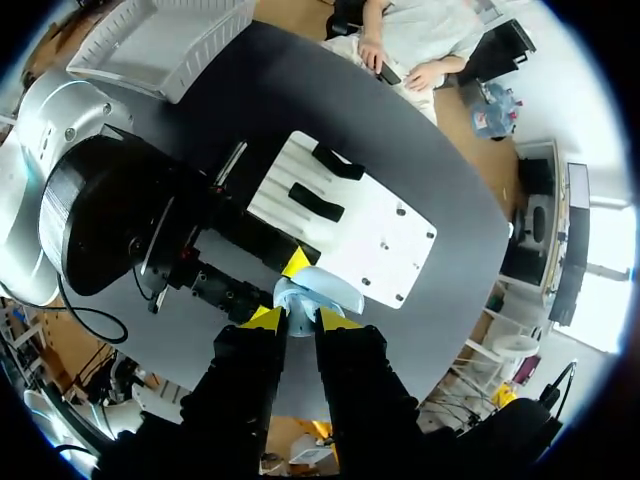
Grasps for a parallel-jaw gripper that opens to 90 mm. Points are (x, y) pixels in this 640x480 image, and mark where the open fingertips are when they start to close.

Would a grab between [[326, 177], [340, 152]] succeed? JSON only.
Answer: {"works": true}

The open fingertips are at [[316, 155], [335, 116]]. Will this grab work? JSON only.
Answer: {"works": false, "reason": "finger_hits_object"}

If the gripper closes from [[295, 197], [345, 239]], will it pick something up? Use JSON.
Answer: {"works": false, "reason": "finger_hits_object"}

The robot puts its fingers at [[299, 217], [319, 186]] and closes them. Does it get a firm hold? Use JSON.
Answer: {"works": true}

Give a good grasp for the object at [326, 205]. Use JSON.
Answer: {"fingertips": [[304, 217], [319, 188]]}

